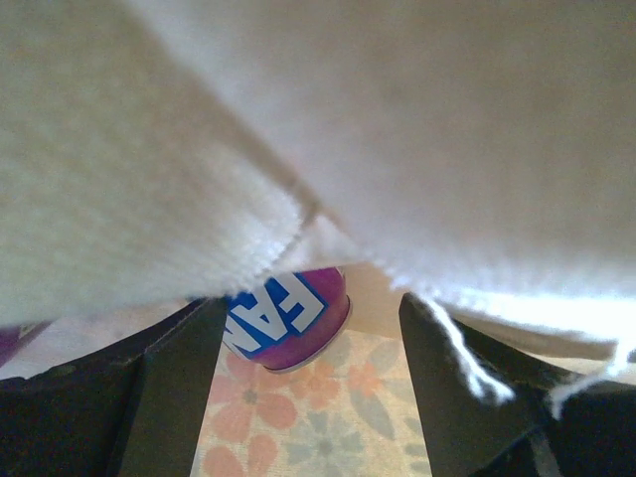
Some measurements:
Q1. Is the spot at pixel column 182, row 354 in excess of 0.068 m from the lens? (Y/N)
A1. Y

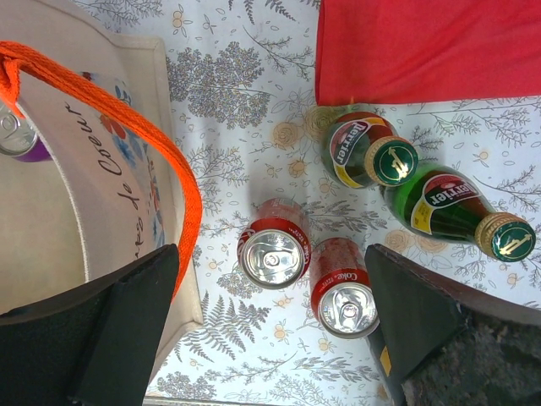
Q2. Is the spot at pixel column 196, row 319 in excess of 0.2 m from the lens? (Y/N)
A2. Y

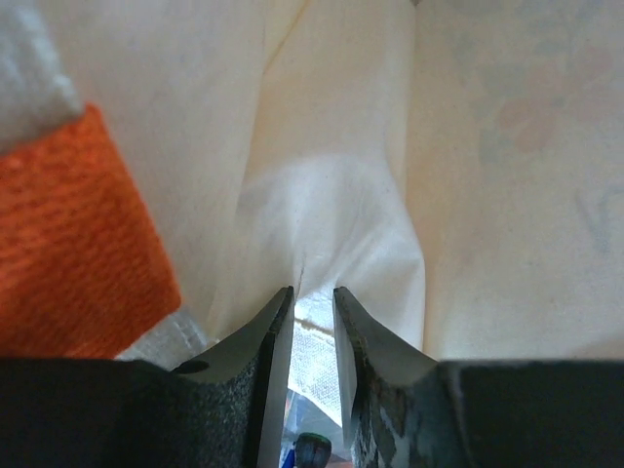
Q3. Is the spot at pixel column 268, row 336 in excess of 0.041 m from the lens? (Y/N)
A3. Y

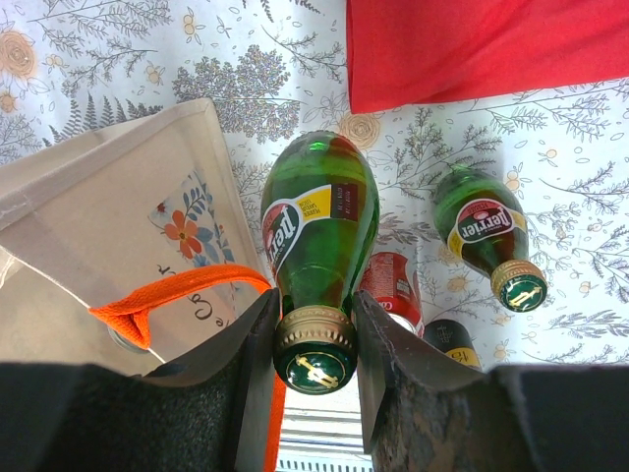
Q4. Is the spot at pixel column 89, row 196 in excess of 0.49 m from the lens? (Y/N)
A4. N

